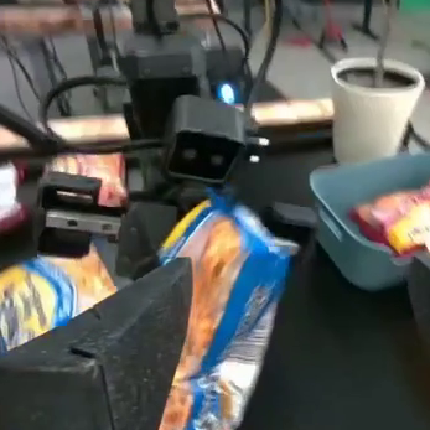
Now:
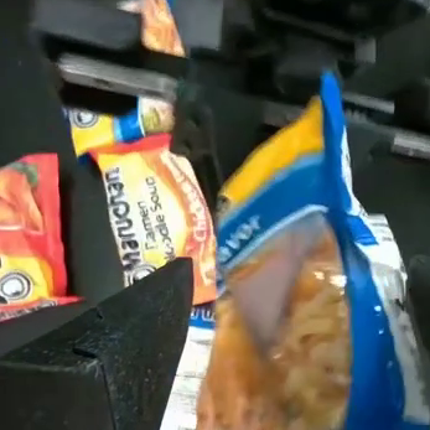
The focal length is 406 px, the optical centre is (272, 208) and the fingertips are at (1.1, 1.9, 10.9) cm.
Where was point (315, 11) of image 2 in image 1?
[196, 168]
